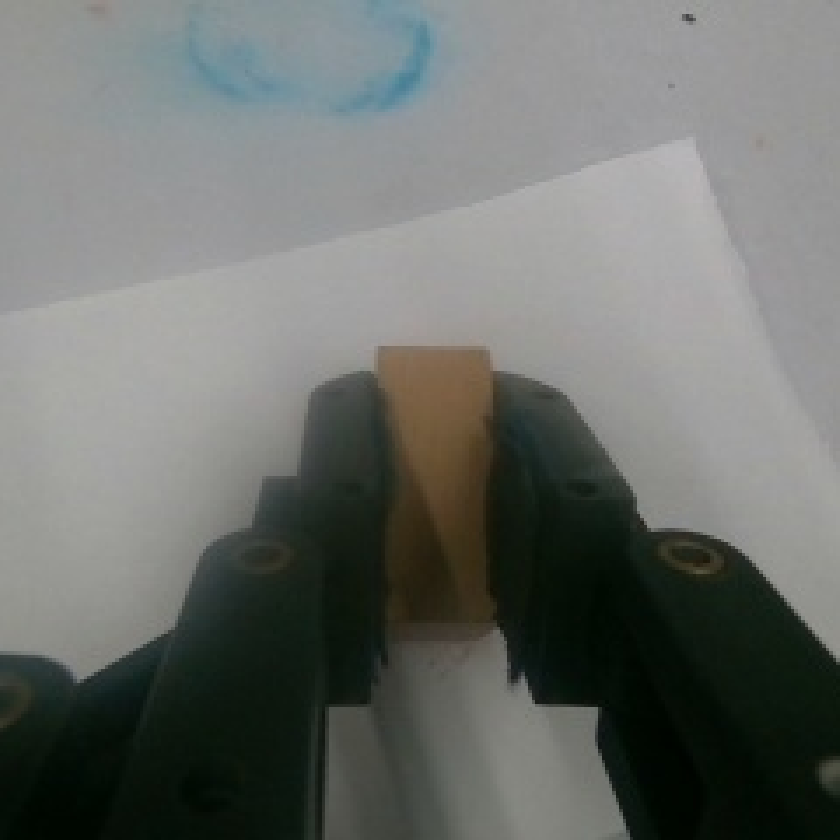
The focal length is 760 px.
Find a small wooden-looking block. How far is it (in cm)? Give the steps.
Location: (435, 376)
Opposite edges: (435, 348), (435, 631)
Span in pixels = 631 - 348 = 283 px
Physical span ≈ 3.5 cm
Distance = focal length · physical span / span in pixels = 760 · 3.5 / 283 = 9.4 cm
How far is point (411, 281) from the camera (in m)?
0.130
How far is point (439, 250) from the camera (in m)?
0.133
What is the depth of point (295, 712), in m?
0.054
